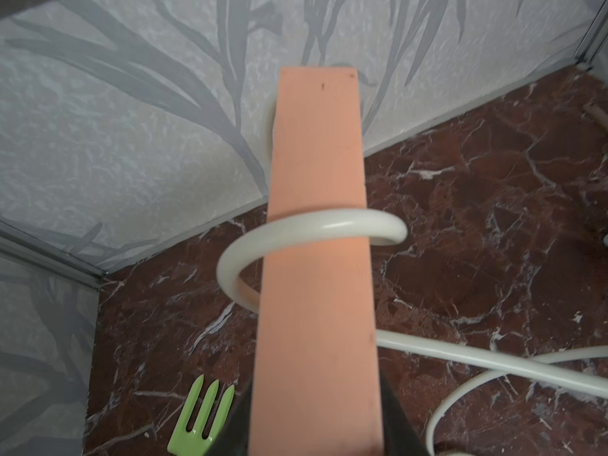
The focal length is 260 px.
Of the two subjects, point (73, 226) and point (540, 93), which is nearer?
point (73, 226)

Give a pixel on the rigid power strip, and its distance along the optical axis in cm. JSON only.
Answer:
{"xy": [316, 157], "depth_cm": 8.6}

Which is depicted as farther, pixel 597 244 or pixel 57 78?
pixel 597 244

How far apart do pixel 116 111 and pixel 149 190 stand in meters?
0.14

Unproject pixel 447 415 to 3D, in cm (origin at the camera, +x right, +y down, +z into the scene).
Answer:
(17.6, 21.5, 30.4)

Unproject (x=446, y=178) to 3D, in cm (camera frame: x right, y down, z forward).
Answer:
(27.1, -8.8, 47.0)

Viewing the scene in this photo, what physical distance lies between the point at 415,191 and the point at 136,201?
0.51m

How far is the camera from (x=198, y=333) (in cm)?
43.1

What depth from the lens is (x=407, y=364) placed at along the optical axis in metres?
0.34

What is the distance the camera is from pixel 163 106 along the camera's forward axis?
383 millimetres

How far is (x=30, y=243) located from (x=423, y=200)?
26.47 inches

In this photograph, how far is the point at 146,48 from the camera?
1.083 ft

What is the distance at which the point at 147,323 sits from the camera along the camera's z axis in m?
0.46

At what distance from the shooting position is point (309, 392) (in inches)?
2.51

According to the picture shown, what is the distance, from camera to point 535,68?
0.56 m

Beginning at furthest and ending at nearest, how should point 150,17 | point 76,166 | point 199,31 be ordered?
point 76,166, point 199,31, point 150,17

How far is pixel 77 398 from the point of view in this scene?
1.475ft

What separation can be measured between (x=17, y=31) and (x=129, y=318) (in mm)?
393
